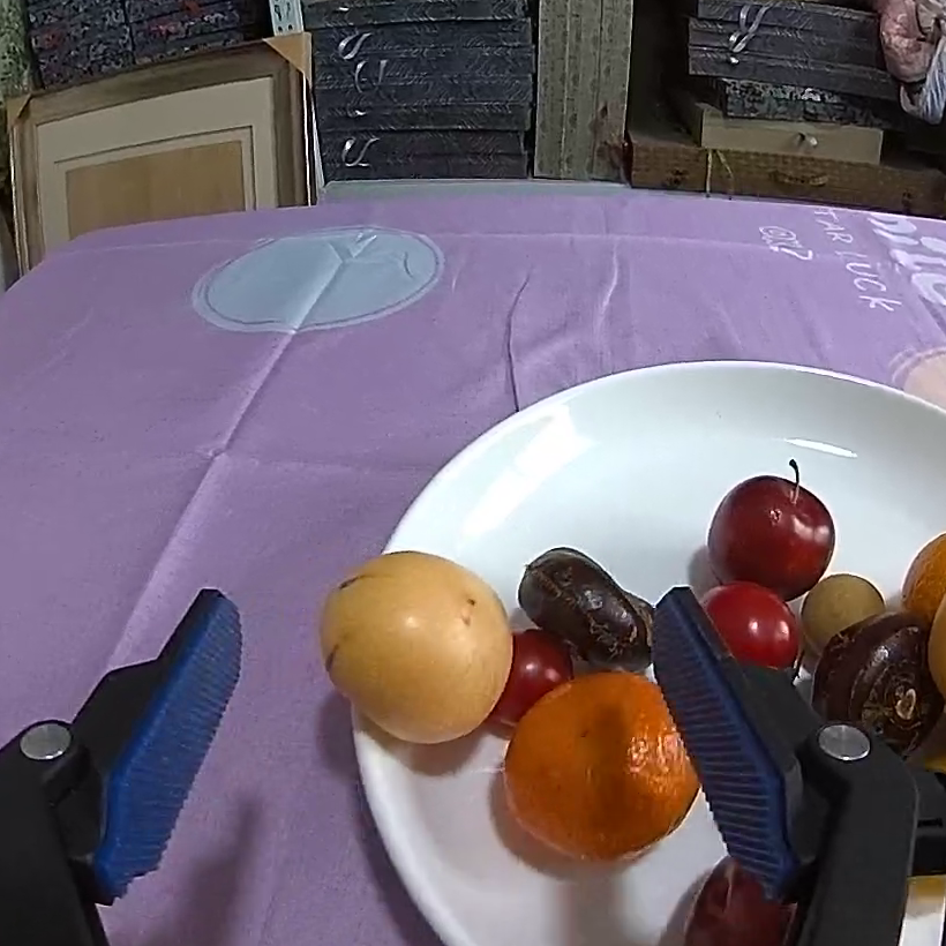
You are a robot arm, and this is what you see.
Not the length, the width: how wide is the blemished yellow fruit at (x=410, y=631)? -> 4.6 cm
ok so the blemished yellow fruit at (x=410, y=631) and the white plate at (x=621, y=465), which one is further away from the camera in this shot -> the white plate
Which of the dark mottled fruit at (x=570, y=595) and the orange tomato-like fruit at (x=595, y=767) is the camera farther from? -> the dark mottled fruit
